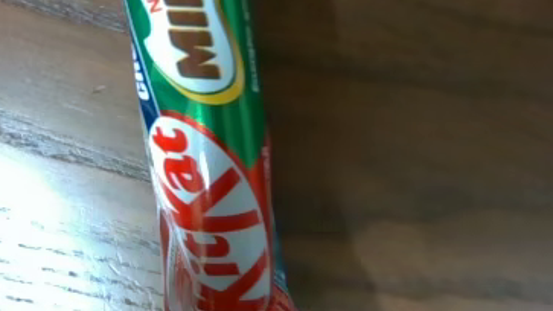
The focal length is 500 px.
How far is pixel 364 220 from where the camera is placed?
116 millimetres

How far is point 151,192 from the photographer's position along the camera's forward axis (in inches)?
4.41

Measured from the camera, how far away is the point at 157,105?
0.263 feet

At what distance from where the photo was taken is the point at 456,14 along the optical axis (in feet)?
0.34

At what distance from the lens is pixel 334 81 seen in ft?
0.35

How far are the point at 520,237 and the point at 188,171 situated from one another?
8.4 cm

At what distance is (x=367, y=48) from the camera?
0.347ft

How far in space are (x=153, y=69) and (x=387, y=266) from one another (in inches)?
2.93

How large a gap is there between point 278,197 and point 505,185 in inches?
2.07

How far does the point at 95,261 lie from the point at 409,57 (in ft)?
0.28

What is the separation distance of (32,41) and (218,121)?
0.05m

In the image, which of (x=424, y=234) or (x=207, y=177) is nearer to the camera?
(x=207, y=177)

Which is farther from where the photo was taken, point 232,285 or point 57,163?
point 57,163

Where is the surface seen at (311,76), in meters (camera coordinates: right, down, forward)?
(0.007, -0.016, 0.107)

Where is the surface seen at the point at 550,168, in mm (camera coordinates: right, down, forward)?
(63, 3, 115)

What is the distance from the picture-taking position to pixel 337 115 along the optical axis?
0.358ft

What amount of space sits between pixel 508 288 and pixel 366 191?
4.6 centimetres

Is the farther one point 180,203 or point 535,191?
point 535,191

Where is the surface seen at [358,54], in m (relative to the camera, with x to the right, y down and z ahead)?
(0.017, -0.021, 0.106)

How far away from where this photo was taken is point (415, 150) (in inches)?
4.41

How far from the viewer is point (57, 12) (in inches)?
3.96
